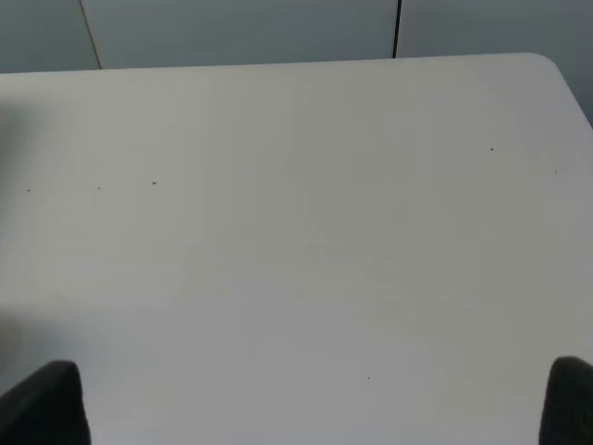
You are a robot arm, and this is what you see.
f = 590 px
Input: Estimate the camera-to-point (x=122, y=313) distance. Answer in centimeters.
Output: About 43.6 centimeters.
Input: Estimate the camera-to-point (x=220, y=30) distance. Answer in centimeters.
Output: About 75.2 centimeters.
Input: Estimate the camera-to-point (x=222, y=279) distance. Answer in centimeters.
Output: About 45.5 centimeters.
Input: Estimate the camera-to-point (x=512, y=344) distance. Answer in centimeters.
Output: About 41.7 centimeters.
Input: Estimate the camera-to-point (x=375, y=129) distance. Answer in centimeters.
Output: About 56.9 centimeters.
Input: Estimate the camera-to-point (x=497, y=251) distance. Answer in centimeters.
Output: About 47.2 centimeters.
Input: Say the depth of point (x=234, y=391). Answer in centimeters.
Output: 39.6 centimeters, roughly.
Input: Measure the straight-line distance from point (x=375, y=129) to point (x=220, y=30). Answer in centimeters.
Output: About 29.3 centimeters, straight-line.
